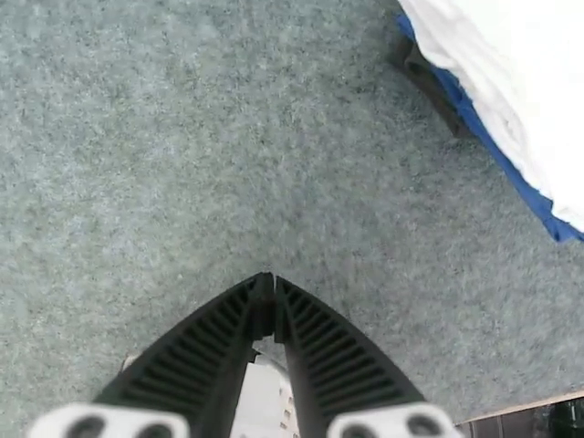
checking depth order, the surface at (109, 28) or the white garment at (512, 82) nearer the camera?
The white garment at (512, 82)

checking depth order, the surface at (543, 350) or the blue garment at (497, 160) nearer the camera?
The blue garment at (497, 160)

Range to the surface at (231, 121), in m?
0.214 metres

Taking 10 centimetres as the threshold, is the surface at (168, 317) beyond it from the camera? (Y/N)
Y

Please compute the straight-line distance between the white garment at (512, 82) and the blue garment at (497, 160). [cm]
4.1 centimetres

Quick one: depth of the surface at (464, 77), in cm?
17.1 centimetres

